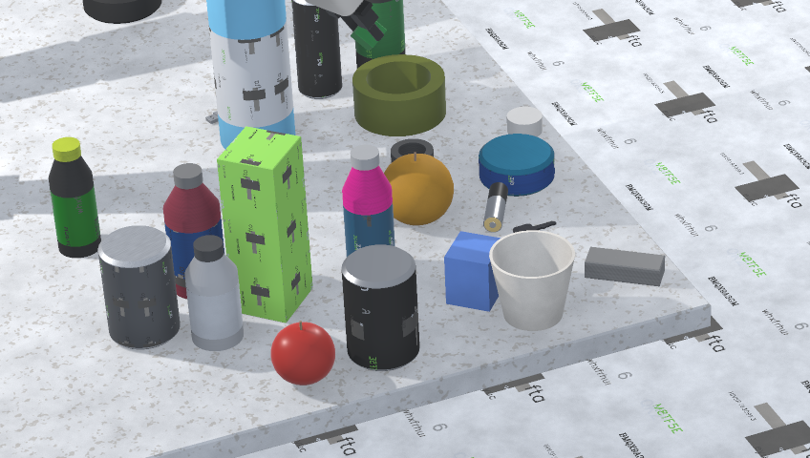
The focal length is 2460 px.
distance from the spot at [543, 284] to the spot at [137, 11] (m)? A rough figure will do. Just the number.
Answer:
0.9
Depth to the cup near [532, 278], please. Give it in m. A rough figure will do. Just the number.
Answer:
2.5
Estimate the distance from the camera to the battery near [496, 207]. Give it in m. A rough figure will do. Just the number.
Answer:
2.7
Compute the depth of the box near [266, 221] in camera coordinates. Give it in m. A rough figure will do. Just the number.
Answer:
2.5
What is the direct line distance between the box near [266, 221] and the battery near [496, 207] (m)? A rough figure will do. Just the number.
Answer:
0.3
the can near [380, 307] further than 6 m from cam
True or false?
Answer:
false
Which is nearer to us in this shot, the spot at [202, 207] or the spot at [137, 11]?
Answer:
spot at [202, 207]
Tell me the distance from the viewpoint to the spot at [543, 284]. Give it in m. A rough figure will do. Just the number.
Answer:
2.5
